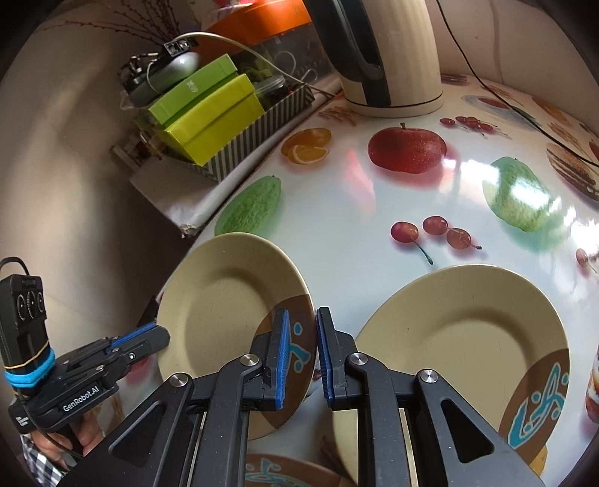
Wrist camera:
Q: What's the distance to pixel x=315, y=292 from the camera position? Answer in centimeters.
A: 16.2 centimeters
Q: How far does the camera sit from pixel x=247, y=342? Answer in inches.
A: 5.4 inches
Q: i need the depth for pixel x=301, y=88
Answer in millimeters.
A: 304 millimeters
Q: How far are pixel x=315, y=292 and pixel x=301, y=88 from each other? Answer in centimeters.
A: 32.8 centimeters
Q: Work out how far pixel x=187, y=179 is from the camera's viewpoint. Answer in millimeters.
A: 366 millimeters
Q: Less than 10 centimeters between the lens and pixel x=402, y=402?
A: yes
